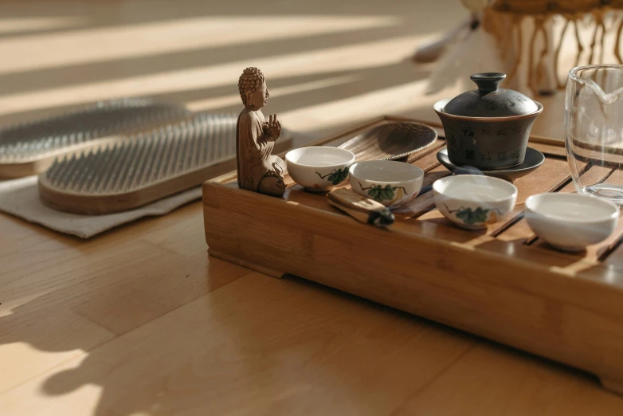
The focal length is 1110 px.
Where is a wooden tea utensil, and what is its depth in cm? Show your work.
Position in the image: (391, 141)
Edge pixels: (338, 147), (436, 133)
Apparent span = √((436 - 338)² + (147 - 133)²) = 99 px
Real span ≈ 9.9 cm
Depth = focal length × real span / apparent span = 1110 × 9.9 / 99 = 111.0 cm
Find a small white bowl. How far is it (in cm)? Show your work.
Position in the image: (570, 219)
Edge pixels: (526, 215), (617, 223)
Apparent span = √((617 - 526)² + (223 - 215)²) = 91 px
Real span ≈ 7.0 cm
Depth = focal length × real span / apparent span = 1110 × 7.0 / 91 = 85.4 cm
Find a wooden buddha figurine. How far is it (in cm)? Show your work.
Position in the image: (256, 138)
Edge pixels: (250, 68), (264, 194)
Apparent span = √((264 - 250)² + (194 - 68)²) = 127 px
Real span ≈ 11.1 cm
Depth = focal length × real span / apparent span = 1110 × 11.1 / 127 = 97.0 cm
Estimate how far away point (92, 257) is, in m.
1.06
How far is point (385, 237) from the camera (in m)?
0.90
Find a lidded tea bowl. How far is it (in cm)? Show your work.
Position in the image: (487, 124)
Edge pixels: (446, 140), (540, 104)
Apparent span = √((540 - 446)² + (140 - 104)²) = 101 px
Real span ≈ 9.0 cm
Depth = focal length × real span / apparent span = 1110 × 9.0 / 101 = 98.9 cm
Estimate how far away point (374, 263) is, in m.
0.91
